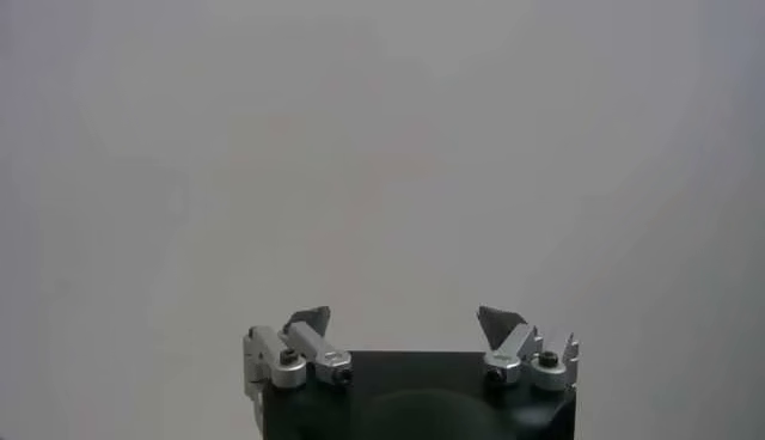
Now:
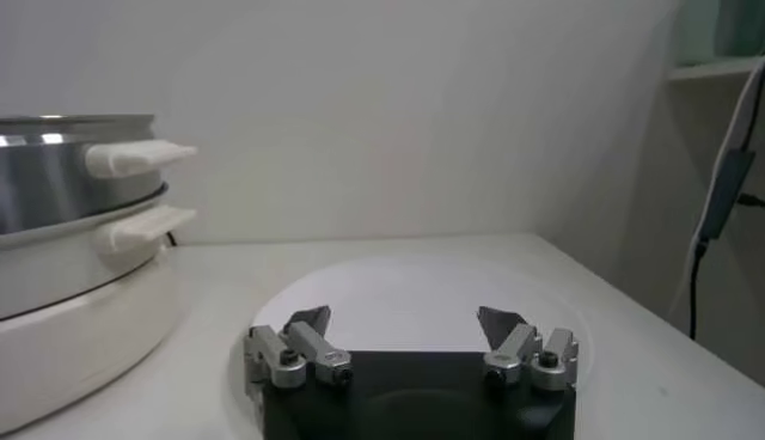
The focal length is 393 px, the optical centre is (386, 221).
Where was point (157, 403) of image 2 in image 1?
out of view
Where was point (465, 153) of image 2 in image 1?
out of view
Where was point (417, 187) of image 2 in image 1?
out of view
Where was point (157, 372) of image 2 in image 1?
out of view
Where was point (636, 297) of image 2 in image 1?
out of view
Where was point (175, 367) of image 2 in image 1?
out of view
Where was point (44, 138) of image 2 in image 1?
out of view
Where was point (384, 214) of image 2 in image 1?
out of view
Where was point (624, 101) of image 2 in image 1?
out of view
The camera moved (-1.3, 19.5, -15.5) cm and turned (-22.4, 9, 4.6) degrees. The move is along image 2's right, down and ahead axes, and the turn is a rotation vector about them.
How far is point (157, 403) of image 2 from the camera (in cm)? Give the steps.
Same point in image 1: out of view, so can't triangulate
Depth: about 31.1 cm
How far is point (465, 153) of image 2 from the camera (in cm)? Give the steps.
Same point in image 1: out of view, so can't triangulate
Depth: about 64.3 cm
